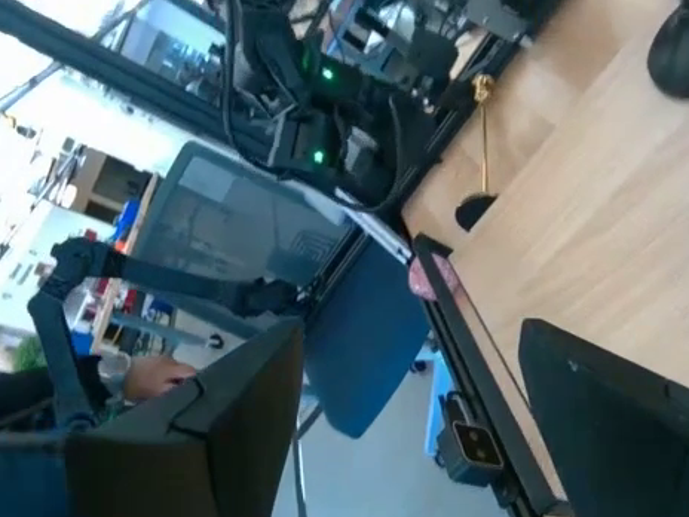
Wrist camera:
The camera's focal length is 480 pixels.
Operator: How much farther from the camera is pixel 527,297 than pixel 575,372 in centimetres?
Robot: 19.9 centimeters behind.
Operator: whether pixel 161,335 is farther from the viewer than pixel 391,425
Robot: Yep
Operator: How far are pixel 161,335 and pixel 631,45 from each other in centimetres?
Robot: Just about 443.1 centimeters.
